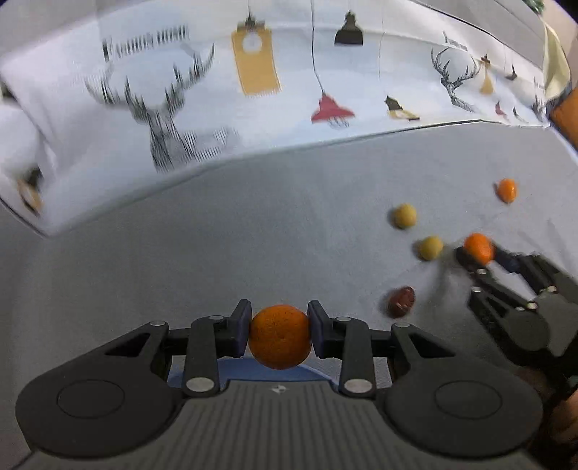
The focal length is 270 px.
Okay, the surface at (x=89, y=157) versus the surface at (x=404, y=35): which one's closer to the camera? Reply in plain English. When the surface at (x=89, y=157) and the surface at (x=404, y=35) are compared by distance to the camera, the closer is the surface at (x=89, y=157).
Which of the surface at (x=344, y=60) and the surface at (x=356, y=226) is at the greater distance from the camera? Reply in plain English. In this photo, of the surface at (x=344, y=60) and the surface at (x=356, y=226), the more distant one is the surface at (x=344, y=60).
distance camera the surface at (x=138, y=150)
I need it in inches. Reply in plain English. The distance from the camera to the surface at (x=138, y=150) is 12.6 inches.
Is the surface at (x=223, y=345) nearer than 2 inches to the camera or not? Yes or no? No
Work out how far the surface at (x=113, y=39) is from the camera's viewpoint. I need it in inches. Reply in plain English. Along the camera's viewing axis, the surface at (x=113, y=39) is 9.3 inches out.
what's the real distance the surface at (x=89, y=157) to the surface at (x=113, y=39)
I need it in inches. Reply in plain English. The distance separating the surface at (x=89, y=157) and the surface at (x=113, y=39) is roughly 6.9 inches.
